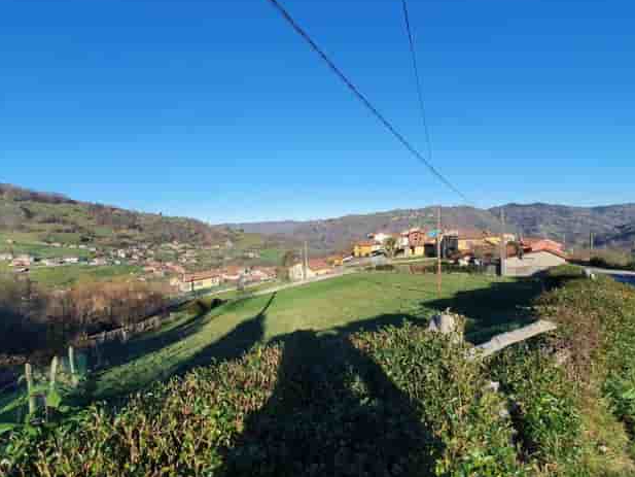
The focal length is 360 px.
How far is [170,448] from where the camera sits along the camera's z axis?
1962mm

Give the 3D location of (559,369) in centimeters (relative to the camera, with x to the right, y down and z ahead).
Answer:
(270, 147, 418)

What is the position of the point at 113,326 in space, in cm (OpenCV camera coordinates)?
(-1952, 840, 3363)

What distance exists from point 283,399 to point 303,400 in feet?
0.75

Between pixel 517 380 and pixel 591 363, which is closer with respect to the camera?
pixel 517 380

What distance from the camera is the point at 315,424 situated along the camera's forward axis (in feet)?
8.06

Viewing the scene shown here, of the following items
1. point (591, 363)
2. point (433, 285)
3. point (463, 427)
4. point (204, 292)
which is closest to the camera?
point (463, 427)

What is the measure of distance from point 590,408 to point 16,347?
29295 millimetres

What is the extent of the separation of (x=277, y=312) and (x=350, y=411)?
20952 mm

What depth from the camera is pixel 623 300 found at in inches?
303

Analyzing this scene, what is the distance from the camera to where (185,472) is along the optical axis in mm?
1915

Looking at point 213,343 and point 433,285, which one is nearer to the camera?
point 213,343

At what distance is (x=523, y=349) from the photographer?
4593mm

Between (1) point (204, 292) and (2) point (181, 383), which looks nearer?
(2) point (181, 383)

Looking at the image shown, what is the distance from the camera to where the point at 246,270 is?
70816 millimetres

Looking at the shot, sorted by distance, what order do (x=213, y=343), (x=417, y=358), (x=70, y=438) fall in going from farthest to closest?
(x=213, y=343)
(x=417, y=358)
(x=70, y=438)

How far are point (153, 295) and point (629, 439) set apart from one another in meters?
41.2

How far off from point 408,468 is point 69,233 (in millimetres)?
80027

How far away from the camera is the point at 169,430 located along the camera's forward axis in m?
2.00

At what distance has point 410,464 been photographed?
84.4 inches

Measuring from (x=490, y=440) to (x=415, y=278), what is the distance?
99.7 feet

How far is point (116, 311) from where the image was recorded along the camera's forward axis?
34316mm

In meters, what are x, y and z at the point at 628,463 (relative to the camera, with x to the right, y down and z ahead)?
(3.30, 2.39, 4.03)
